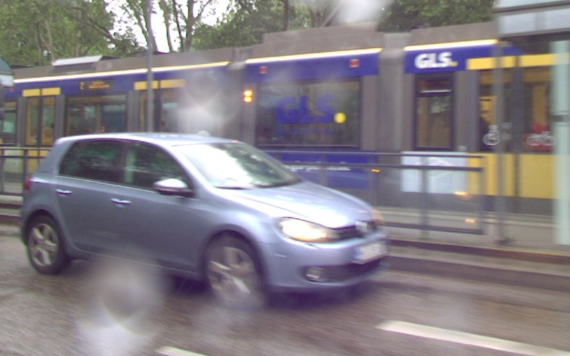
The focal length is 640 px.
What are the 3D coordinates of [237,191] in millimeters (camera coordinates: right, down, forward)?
(-406, 106, 5578)

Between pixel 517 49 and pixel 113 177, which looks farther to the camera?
pixel 517 49

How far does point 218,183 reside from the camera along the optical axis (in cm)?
577

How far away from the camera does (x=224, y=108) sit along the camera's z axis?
1282 centimetres

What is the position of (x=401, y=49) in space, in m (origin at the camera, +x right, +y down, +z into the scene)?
(2.02, -2.15, 10.73)

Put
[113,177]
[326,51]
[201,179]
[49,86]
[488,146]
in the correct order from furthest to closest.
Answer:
[49,86] → [326,51] → [488,146] → [201,179] → [113,177]

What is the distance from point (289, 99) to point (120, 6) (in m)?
47.2

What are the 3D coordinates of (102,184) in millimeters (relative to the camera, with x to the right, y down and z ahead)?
(-1751, 50, 6229)

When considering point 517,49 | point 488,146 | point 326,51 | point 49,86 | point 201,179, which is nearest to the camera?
point 201,179

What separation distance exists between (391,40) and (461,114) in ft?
6.28

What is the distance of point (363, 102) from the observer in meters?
10.9

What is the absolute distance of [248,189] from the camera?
574 cm

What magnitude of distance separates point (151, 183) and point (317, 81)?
5307 millimetres

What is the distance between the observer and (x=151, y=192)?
5.93m

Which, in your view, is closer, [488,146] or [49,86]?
[488,146]

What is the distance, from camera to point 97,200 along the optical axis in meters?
6.34

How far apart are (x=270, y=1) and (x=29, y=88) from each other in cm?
1771

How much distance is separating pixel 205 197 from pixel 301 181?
1.50m

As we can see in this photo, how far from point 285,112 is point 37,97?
25.6 ft

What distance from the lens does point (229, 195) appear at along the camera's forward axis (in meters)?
5.52

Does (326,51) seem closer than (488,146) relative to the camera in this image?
No

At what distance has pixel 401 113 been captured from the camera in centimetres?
1060

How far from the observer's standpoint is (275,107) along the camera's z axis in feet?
39.3
